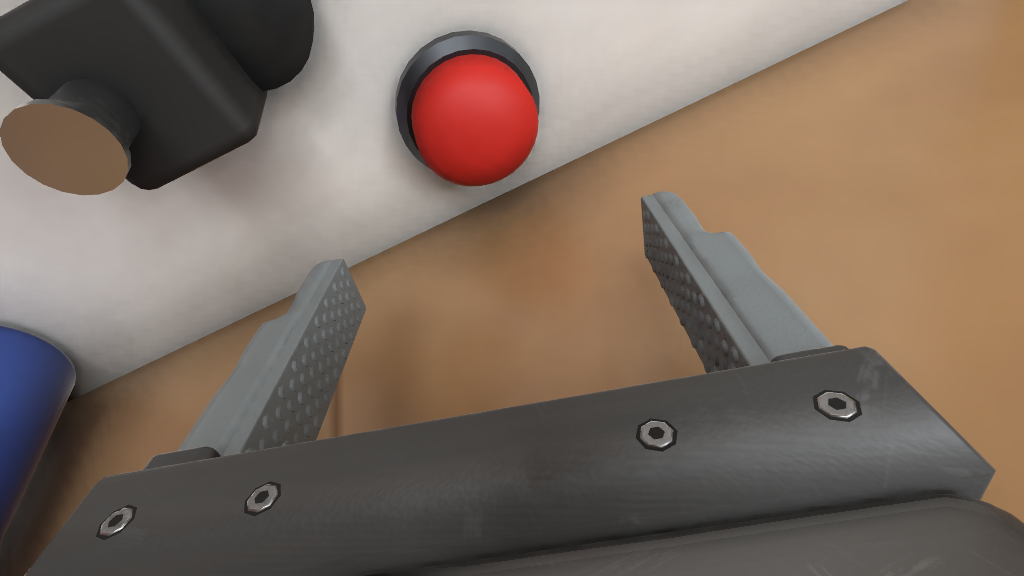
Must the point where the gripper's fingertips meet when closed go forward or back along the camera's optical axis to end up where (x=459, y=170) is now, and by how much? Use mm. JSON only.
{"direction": "forward", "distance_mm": 52}

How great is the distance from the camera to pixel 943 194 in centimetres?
16.7

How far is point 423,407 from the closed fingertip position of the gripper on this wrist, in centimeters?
7.2

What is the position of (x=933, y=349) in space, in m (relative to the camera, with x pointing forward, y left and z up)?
(0.138, -0.119, -0.017)

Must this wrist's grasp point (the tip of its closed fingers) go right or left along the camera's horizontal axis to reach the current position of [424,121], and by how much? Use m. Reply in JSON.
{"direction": "left", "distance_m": 0.029}

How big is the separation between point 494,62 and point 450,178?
0.049 meters

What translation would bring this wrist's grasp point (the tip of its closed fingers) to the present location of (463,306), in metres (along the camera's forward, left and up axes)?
(0.061, 0.016, -0.018)

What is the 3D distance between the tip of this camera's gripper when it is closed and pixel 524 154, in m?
0.074

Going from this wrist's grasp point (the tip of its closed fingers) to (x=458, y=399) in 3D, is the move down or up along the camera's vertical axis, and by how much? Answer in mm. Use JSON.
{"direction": "down", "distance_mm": 52}

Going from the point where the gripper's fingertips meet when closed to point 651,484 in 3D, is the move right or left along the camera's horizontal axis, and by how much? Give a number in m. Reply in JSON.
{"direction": "right", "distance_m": 0.020}

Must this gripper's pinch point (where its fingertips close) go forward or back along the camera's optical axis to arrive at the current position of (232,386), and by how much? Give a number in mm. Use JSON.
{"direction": "back", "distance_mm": 46}

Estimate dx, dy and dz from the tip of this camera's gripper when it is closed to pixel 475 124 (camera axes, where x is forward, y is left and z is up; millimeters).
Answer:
(38, 9, 53)

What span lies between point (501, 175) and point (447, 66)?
4.8 cm

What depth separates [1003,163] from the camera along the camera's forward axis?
16.6cm

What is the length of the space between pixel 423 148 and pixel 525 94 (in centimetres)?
4.6

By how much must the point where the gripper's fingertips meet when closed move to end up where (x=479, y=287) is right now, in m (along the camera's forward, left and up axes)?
(0.065, 0.009, -0.010)

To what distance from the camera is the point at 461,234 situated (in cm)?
24.6

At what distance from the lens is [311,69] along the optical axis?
0.634ft

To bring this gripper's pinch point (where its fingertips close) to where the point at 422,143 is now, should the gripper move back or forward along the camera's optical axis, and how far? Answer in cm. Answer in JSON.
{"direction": "forward", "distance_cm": 4.5}

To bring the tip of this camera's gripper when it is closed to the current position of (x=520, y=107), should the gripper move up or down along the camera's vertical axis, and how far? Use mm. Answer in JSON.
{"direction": "up", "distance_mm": 61}
